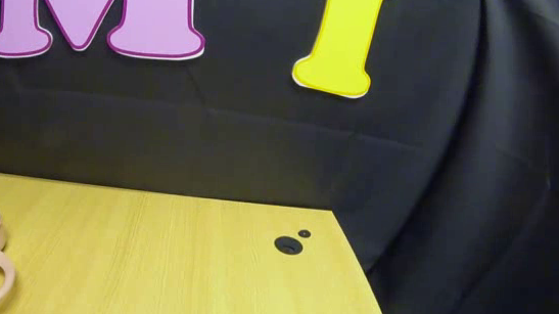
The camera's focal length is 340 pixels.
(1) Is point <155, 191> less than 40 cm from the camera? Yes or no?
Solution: No.
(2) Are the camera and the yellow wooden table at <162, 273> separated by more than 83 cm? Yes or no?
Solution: No.
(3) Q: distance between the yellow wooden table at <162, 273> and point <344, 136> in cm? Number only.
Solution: 44.2
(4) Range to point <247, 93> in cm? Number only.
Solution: 54.8
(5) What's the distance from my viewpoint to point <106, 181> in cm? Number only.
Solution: 61.3
